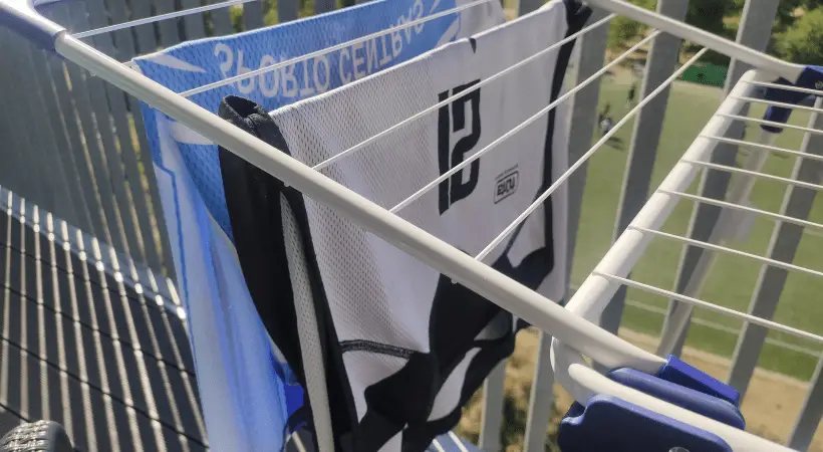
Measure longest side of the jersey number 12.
12.0 centimeters
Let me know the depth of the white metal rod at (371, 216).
53.8 centimeters
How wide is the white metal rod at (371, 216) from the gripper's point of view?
1.6 centimeters
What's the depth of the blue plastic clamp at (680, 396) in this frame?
47.0 centimeters
